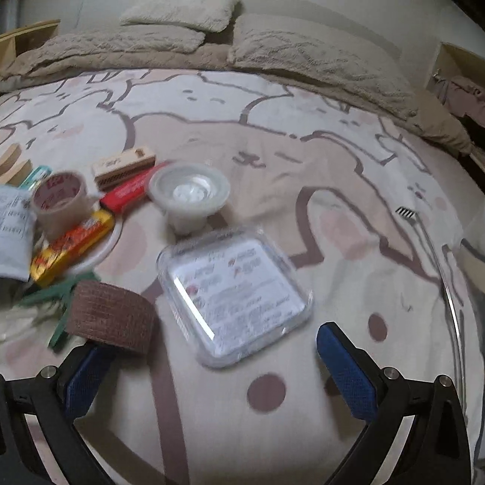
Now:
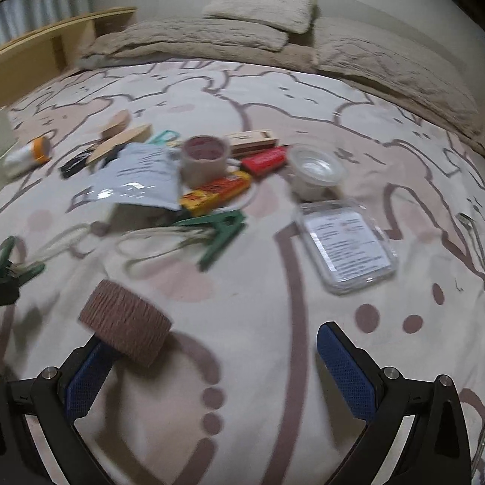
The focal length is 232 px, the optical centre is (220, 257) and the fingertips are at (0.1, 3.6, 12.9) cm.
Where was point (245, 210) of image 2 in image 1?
[99, 268]
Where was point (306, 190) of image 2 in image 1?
[180, 223]
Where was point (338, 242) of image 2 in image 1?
[220, 292]
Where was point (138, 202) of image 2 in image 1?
out of view
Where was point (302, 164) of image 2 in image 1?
[170, 190]
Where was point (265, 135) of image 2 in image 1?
[140, 154]
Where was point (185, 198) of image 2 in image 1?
[33, 263]
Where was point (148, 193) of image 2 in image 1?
out of view
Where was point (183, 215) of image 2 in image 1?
[31, 287]
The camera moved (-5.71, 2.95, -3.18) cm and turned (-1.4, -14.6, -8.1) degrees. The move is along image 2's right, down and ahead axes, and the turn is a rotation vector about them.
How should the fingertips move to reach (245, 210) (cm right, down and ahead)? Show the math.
Same point in image 1: (99, 268)
Lens distortion: too large to triangulate
Estimated depth ≈ 17.8 cm
Right of the camera = (x - centre x) × depth / focal length = (245 - 220) × 17.8 / 232 = 1.9 cm
Down from the camera = (y - centre y) × depth / focal length = (210 - 257) × 17.8 / 232 = -3.6 cm
From the fingertips = (right, down, depth) - fingertips = (1.9, -3.6, 17.8) - (0.1, 3.6, 12.9) = (1.8, -7.2, 4.9) cm
If I closed now, would that point be between the fingertips? no
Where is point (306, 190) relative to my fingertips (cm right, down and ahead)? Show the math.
Same point in image 1: (180, 223)
Lens distortion: too large to triangulate
Estimated depth ≈ 17.9 cm
Right of the camera ≈ 7.2 cm
Down from the camera ≈ -5.6 cm
From the fingertips = (right, down, depth) - fingertips = (7.2, -5.6, 17.9) - (0.1, 3.6, 12.9) = (7.1, -9.2, 5.0) cm
If I closed now, would that point be between the fingertips? no
